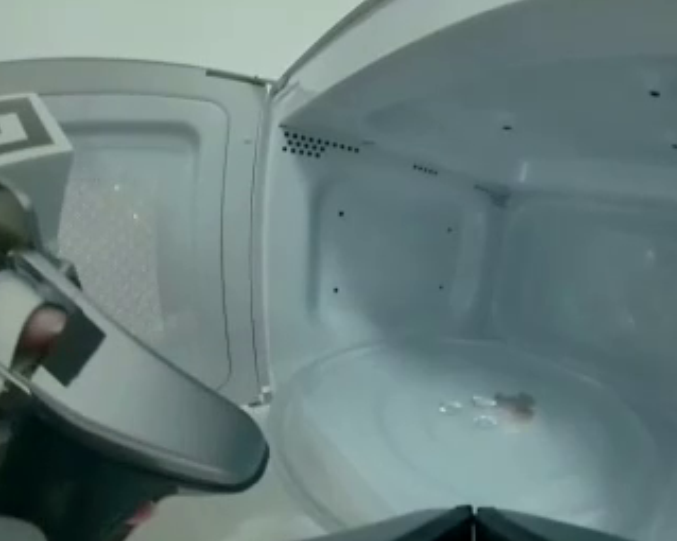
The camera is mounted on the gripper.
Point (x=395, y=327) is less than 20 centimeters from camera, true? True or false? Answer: False.
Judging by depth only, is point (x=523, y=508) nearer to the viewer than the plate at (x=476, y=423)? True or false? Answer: True.
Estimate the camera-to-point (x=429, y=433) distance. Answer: ~17.5 centimeters.
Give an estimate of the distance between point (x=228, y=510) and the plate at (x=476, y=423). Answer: ~16.8 centimeters.
